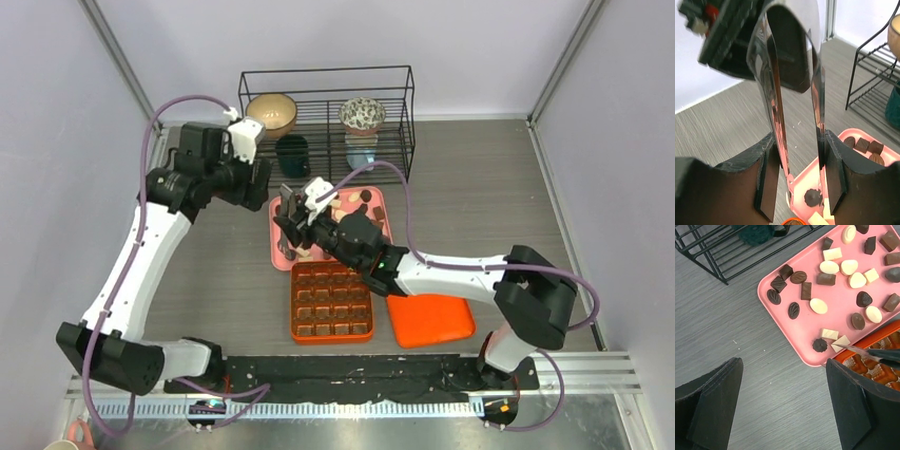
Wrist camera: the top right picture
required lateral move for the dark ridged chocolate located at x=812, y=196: right
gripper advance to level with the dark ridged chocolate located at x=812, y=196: 8 millimetres
